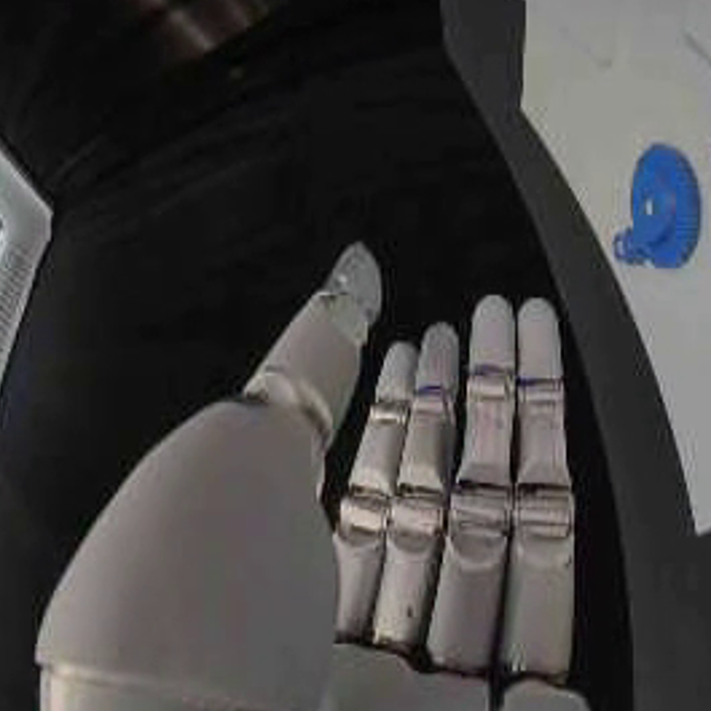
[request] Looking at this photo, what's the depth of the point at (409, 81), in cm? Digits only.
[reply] 111
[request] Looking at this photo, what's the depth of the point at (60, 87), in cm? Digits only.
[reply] 102
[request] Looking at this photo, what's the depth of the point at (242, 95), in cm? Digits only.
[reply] 122
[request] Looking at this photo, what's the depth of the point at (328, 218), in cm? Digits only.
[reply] 92
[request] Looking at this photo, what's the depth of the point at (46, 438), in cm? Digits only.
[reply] 81
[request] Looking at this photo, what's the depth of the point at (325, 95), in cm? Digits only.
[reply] 116
